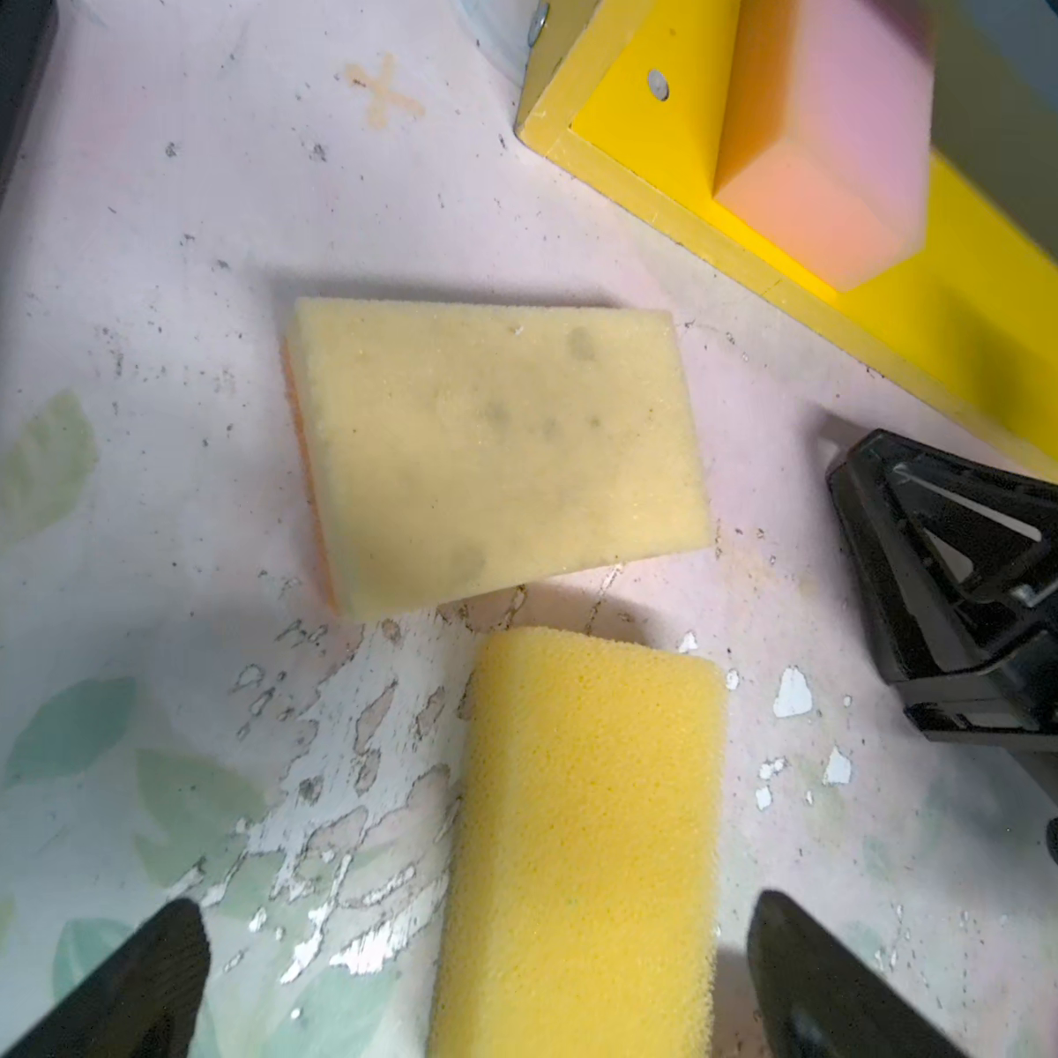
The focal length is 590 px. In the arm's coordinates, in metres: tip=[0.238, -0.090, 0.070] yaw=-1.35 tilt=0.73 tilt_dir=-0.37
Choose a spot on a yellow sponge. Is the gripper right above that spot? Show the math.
Yellow sponge: pixel (583, 843)
Where the gripper would land: (353, 824)
Offset right in the picture ≈ 0.049 m
Offset up in the picture ≈ -0.004 m
Picture right, in the arm's axes = (cos(yaw), sin(yaw)) = (cos(-1.35), sin(-1.35)) = (0.219, -0.976)
Picture up, in the arm's axes = (-sin(yaw), cos(yaw)) = (0.976, 0.219)
Move = offset right × picture right + offset up × picture up = 0.049 × (0.219, -0.976) + (-0.004) × (0.976, 0.219) = (0.007, -0.049) m
Target = tip + move = (0.238, -0.090) + (0.007, -0.049) = (0.245, -0.139) m
Distance to move = √(0.007² + (-0.049)²) = 0.049 m
Lined up (within 0.02 m)? 0.049 ≥ 0.02, so no
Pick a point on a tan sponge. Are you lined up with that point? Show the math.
Tan sponge: pixel (499, 448)
Where the gripper would land: (353, 824)
Offset right in the picture ≈ 0.029 m
Offset up in the picture ≈ 0.088 m
Picture right, in the arm's axes = (cos(yaw), sin(yaw)) = (cos(-1.35), sin(-1.35)) = (0.219, -0.976)
Picture up, in the arm's axes = (-sin(yaw), cos(yaw)) = (0.976, 0.219)
Move = offset right × picture right + offset up × picture up = 0.029 × (0.219, -0.976) + 0.088 × (0.976, 0.219) = (0.092, -0.009) m
Target = tip + move = (0.238, -0.090) + (0.092, -0.009) = (0.330, -0.099) m
Distance to move = √(0.092² + (-0.009)²) = 0.092 m
Lined up (within 0.02 m)? 0.092 ≥ 0.02, so no
